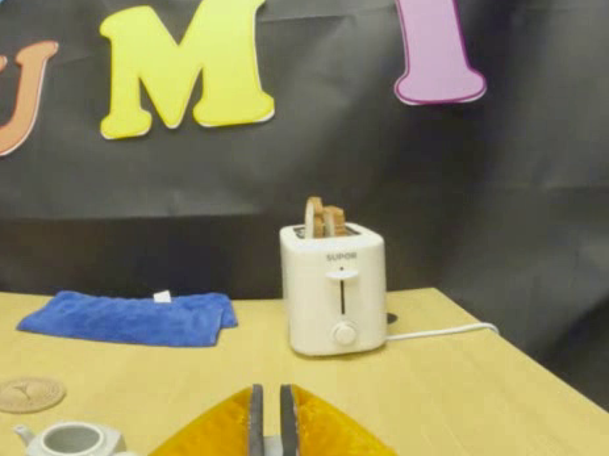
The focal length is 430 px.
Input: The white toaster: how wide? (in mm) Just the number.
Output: 130
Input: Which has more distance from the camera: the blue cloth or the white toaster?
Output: blue cloth
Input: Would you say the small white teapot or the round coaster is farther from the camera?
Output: round coaster
